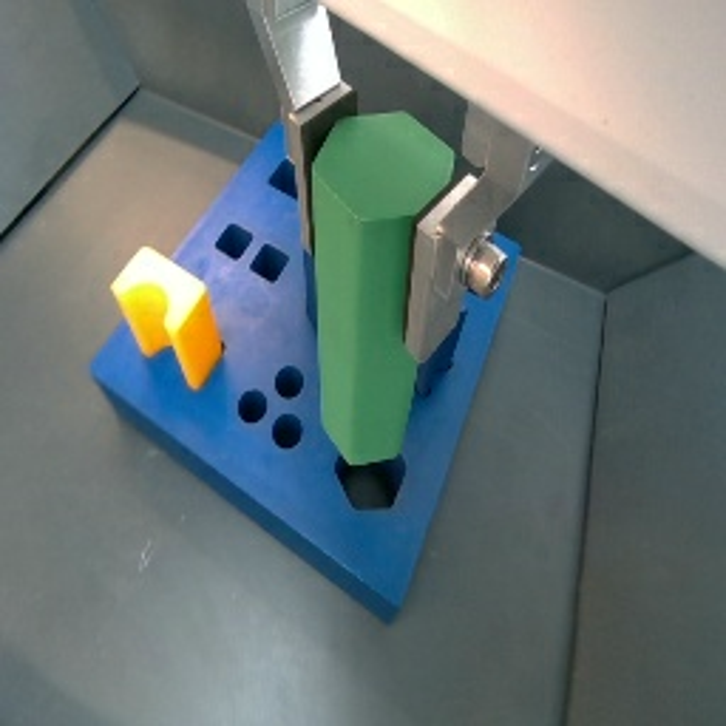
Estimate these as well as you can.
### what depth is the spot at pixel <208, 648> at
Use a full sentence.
The camera is separated from the spot at pixel <208, 648> by 273 mm.

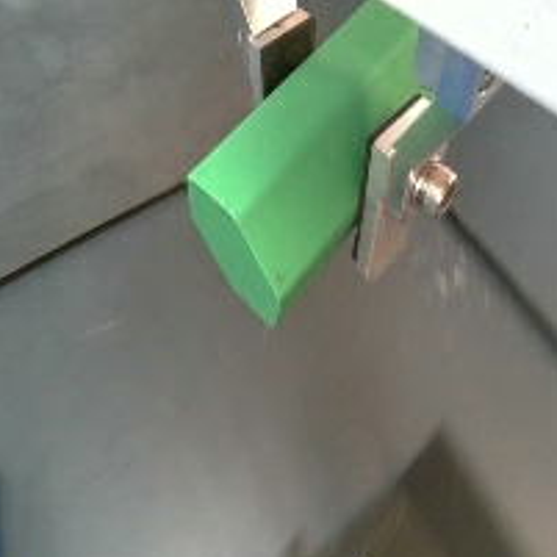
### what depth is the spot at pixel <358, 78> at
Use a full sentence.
The camera is separated from the spot at pixel <358, 78> by 126 mm.

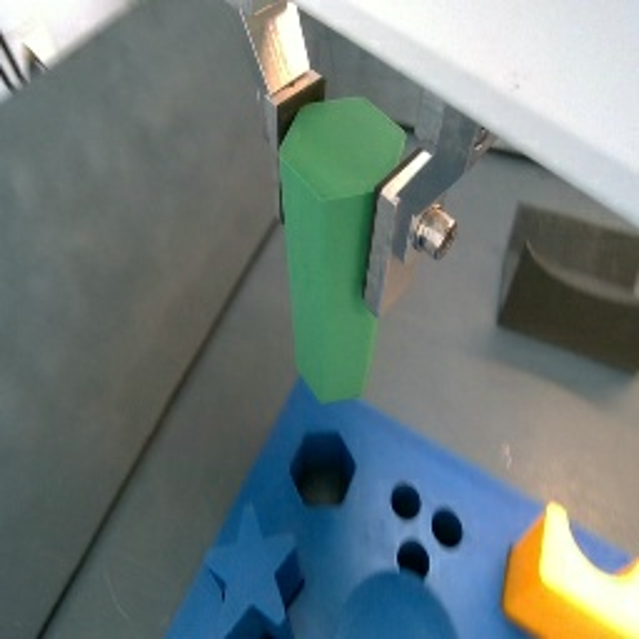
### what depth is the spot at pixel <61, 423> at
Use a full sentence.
The camera is separated from the spot at pixel <61, 423> by 279 mm.

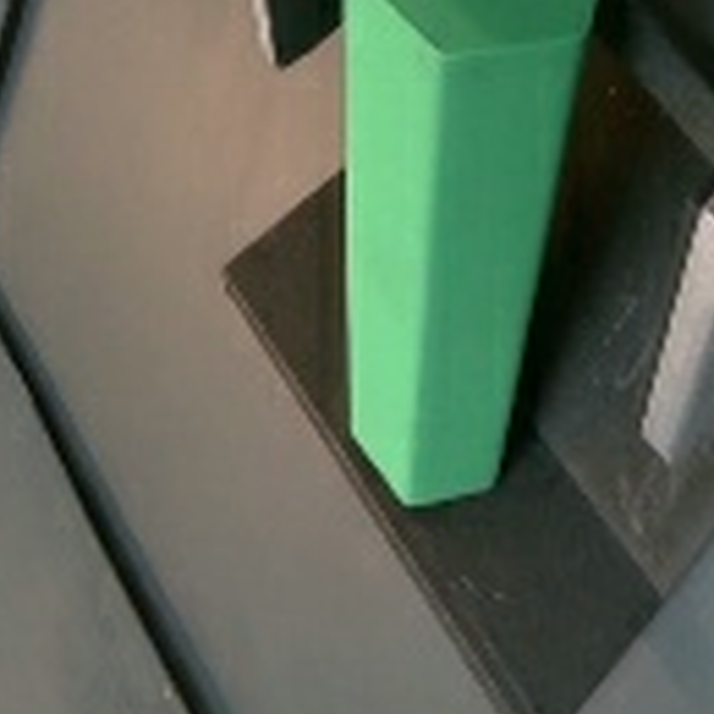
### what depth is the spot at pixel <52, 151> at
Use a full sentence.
The camera is separated from the spot at pixel <52, 151> by 332 mm.

